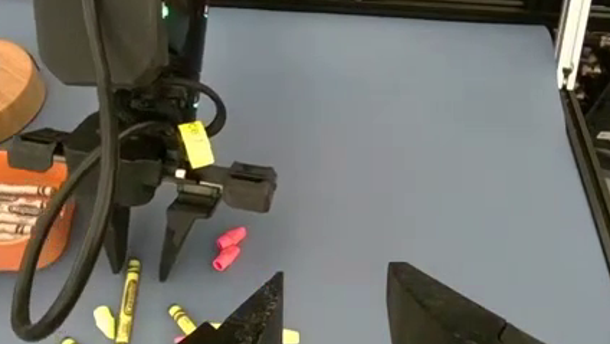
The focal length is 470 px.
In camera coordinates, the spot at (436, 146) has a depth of 17.5 inches.
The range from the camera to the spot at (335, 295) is 13.7 inches.
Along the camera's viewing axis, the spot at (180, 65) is 11.4 inches out.
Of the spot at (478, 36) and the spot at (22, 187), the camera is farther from the spot at (478, 36).
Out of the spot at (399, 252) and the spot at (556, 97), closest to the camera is the spot at (399, 252).
